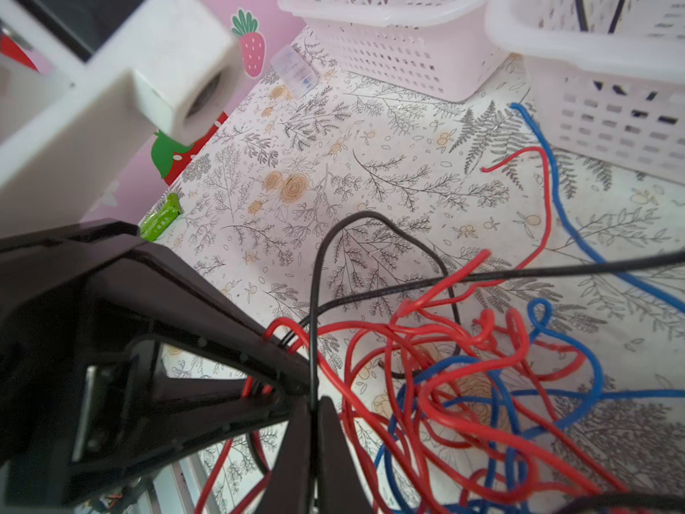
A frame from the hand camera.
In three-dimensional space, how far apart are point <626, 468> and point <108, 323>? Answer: 228 millimetres
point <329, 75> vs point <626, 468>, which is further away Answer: point <329, 75>
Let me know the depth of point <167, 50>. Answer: 65 millimetres
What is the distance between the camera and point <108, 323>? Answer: 71 millimetres
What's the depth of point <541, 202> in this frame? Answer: 222 millimetres
